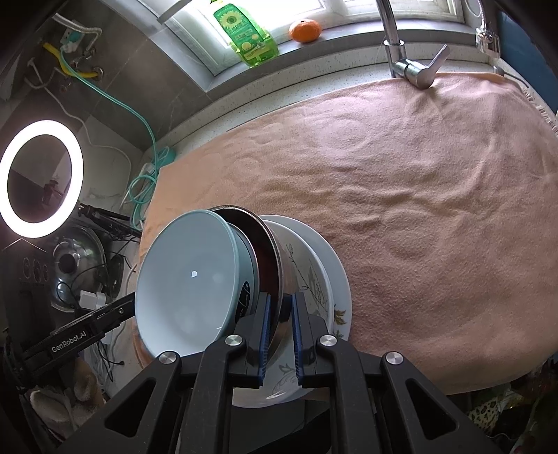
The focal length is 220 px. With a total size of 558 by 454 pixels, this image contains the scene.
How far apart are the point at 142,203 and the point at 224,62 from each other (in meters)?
0.473

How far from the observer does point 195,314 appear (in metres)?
0.137

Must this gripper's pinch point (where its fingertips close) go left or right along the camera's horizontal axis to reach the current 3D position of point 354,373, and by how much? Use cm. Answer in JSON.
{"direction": "right", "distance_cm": 2.3}

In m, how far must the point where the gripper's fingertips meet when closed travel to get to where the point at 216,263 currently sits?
0.051

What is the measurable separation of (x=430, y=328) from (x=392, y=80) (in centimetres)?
36.6

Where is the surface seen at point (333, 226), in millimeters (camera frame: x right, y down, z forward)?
(57, -18, 224)

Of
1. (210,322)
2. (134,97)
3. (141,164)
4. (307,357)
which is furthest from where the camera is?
(141,164)

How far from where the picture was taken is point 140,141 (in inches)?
22.77

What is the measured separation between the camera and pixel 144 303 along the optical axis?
144 millimetres

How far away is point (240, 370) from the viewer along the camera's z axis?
0.064 m

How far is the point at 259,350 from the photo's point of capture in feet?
0.241

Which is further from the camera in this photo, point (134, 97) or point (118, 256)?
point (118, 256)

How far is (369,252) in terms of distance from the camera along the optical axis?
0.652ft

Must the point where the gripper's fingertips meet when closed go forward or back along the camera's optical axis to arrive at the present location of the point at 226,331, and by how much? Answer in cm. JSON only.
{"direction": "back", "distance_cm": 2.6}

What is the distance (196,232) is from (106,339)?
632mm

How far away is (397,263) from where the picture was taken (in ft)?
0.602

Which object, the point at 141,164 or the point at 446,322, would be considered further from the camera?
the point at 141,164

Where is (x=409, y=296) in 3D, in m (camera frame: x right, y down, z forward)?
(0.118, 0.049, 0.167)

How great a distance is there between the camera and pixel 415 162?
0.201 m

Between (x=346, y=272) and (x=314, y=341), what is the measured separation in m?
0.131

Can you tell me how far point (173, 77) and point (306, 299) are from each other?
59.1 centimetres

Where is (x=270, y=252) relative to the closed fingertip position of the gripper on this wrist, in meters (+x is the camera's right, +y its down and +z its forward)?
(-0.007, -0.030, 0.003)

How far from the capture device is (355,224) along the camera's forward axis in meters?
0.213

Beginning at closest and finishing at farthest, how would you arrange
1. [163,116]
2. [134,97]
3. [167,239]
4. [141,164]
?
[167,239], [134,97], [163,116], [141,164]

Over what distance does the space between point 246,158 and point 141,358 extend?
41.9 cm

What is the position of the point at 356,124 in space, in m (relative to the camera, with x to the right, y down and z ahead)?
(0.106, -0.165, 0.256)

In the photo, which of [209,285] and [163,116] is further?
[163,116]
